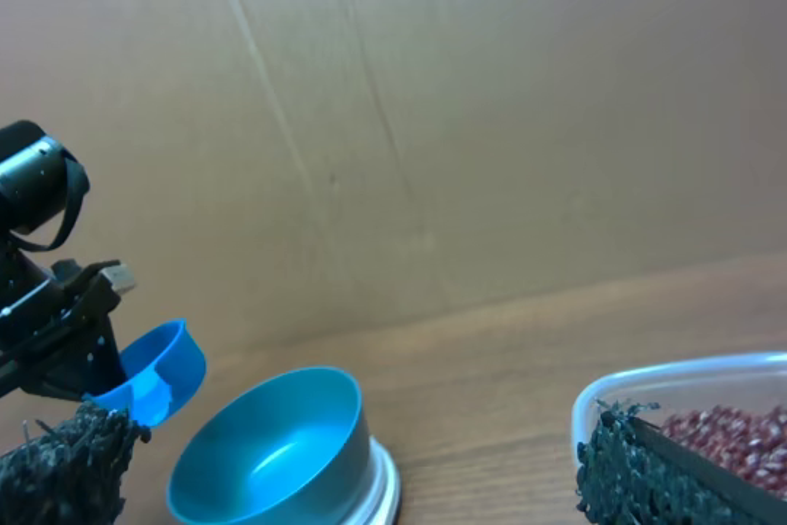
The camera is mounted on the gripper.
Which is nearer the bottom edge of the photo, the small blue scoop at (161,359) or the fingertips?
The fingertips.
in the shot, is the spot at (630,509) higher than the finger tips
No.
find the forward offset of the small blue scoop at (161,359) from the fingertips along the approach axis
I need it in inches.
8.7 in.
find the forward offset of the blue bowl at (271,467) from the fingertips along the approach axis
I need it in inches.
9.7 in.
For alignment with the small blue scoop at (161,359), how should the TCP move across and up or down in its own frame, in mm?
155 mm left, 146 mm down.
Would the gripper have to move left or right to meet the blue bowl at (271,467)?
Left.
